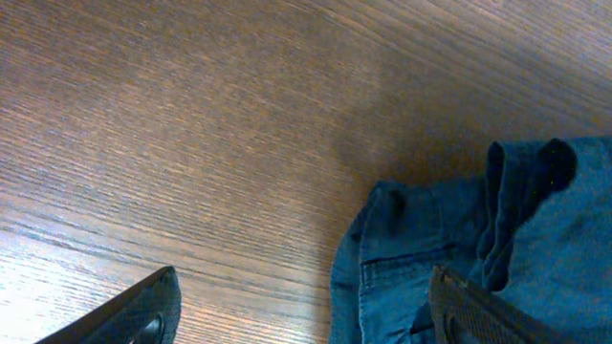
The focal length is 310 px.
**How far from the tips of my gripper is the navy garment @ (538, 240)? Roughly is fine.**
13 cm

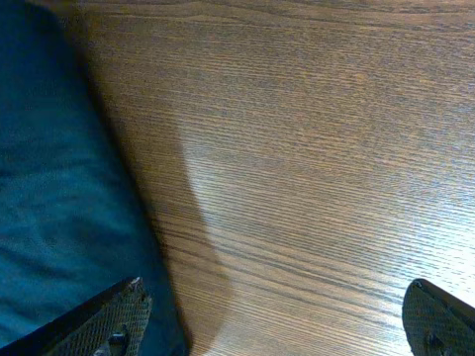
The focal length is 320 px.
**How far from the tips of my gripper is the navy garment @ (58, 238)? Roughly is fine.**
17 cm

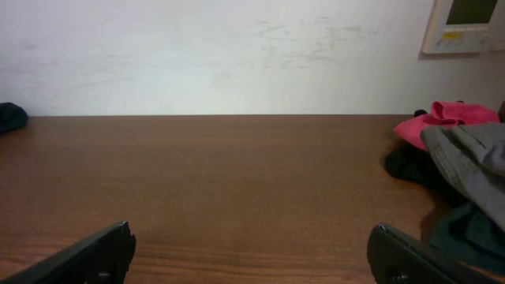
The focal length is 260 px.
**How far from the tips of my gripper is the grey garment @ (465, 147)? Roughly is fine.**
39 cm

